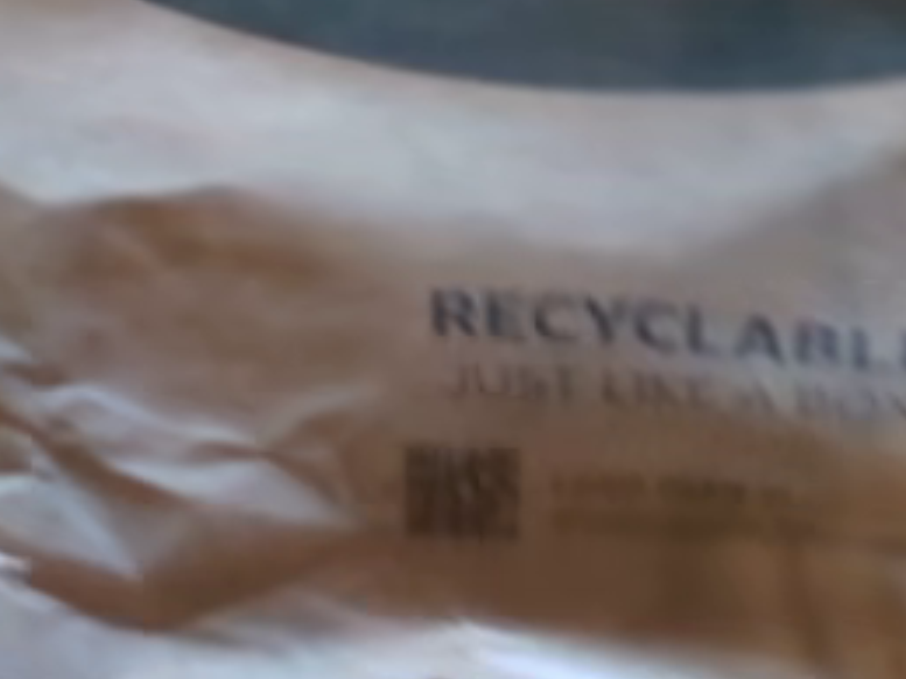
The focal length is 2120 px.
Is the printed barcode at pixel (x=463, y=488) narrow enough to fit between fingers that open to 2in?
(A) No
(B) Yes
(B) Yes
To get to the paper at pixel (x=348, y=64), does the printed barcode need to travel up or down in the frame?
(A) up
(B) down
(A) up
